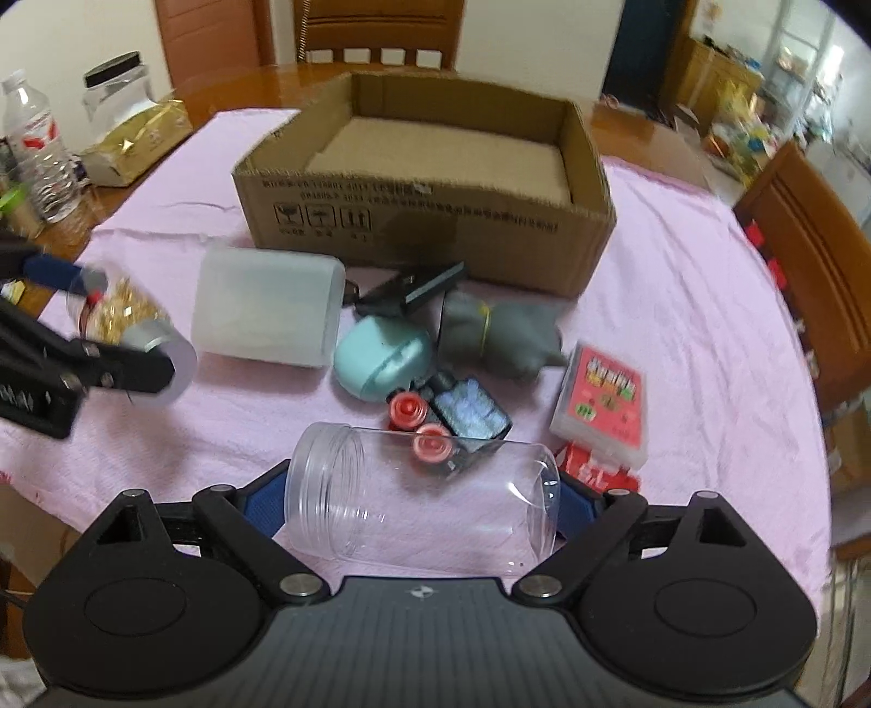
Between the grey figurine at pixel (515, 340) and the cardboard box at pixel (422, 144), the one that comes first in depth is the grey figurine.
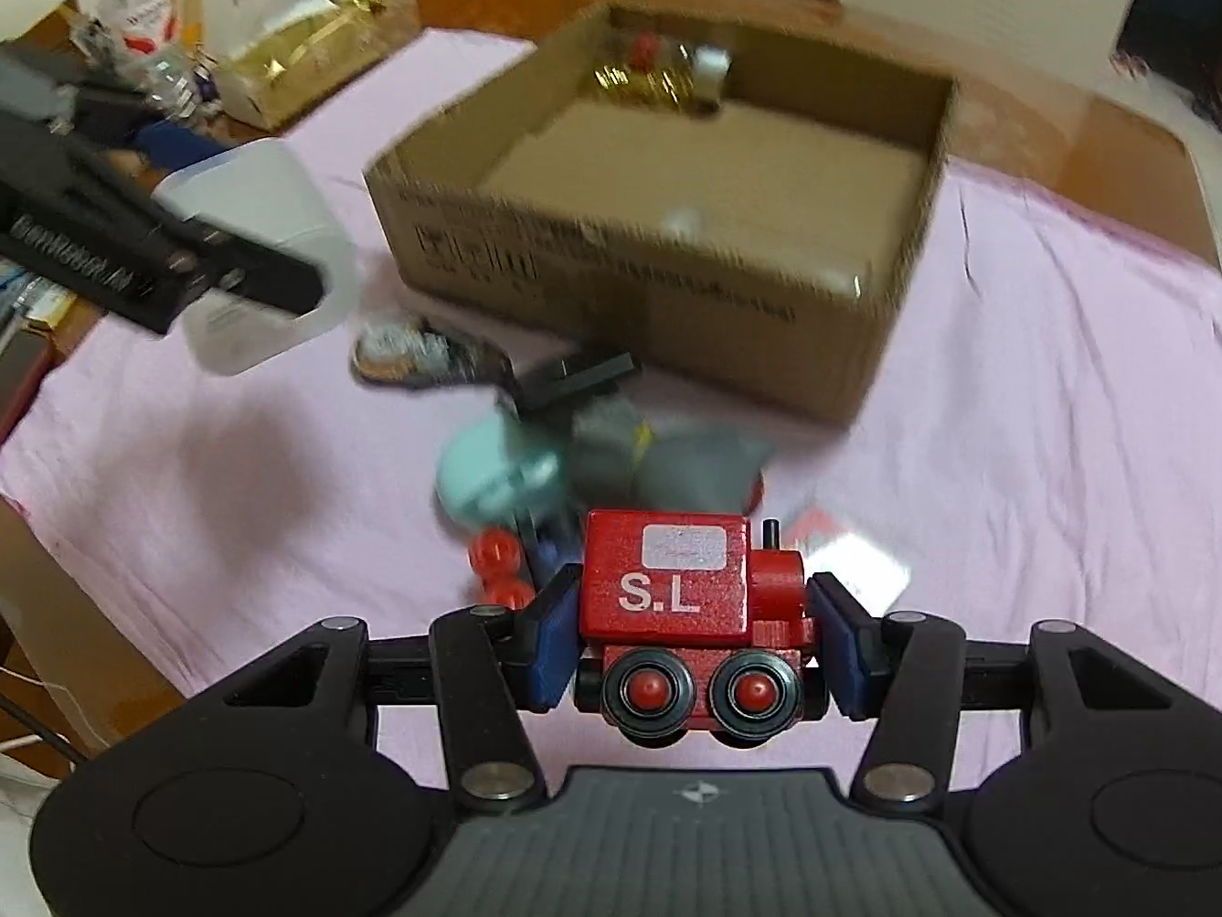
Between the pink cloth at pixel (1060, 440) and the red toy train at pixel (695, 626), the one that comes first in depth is the red toy train.
